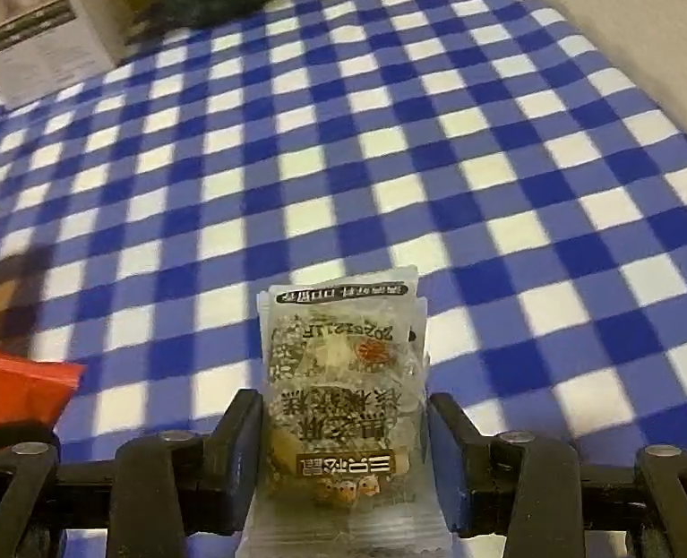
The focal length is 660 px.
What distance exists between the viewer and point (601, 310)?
11.86 inches

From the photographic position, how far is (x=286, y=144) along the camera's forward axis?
0.453 metres

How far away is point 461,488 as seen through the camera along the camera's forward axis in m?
0.097

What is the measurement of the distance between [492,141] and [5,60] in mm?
479

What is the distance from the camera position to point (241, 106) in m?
0.503

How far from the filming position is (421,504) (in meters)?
0.129

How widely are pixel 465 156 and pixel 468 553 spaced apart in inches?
9.92

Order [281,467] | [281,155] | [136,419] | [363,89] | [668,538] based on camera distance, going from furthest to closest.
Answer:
[363,89], [281,155], [136,419], [281,467], [668,538]

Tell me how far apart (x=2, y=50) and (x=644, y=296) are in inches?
23.55

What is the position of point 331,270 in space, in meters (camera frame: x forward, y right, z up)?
(0.361, -0.006, 0.005)

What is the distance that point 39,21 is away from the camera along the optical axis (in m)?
0.557

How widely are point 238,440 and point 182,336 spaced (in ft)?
0.823

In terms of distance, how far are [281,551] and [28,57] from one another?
605 millimetres

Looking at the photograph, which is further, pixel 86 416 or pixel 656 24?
pixel 656 24

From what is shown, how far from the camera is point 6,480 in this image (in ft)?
0.264

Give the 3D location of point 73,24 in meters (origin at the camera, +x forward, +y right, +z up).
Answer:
(0.567, -0.256, 0.239)

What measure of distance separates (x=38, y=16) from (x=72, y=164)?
0.177m

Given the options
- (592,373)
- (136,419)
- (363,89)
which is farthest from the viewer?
(363,89)

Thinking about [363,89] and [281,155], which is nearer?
[281,155]

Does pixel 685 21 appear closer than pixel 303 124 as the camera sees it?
Yes

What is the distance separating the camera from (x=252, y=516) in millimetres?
131

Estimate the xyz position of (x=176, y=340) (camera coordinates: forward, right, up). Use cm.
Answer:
(34.9, -8.9, -3.3)

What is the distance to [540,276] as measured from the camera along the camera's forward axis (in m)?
0.325
